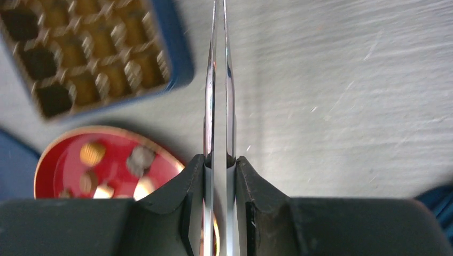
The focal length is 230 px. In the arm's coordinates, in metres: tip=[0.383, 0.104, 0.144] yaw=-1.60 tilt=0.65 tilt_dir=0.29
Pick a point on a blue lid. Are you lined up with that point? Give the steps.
Blue lid: at (19, 157)
Going straight down, the gripper lands at: (246, 118)
Error right in the image: about -0.377 m
Error up in the image: about -0.084 m
Image right, in the arm's axes = (cos(yaw), sin(yaw)) = (cos(-1.60), sin(-1.60)) = (-0.029, -1.000)
Image up, in the arm's axes = (-sin(yaw), cos(yaw)) = (1.000, -0.029)
Move = error right * image right + error up * image up = -0.377 * (-0.029, -1.000) + (-0.084) * (1.000, -0.029) = (-0.073, 0.379) m
Goal = tip + move = (0.383, 0.104) + (-0.073, 0.379) = (0.310, 0.483) m
Distance to move = sqrt((-0.073)^2 + 0.379^2) = 0.386 m
Lined up (within 0.02 m)? 0.386 >= 0.02, so no
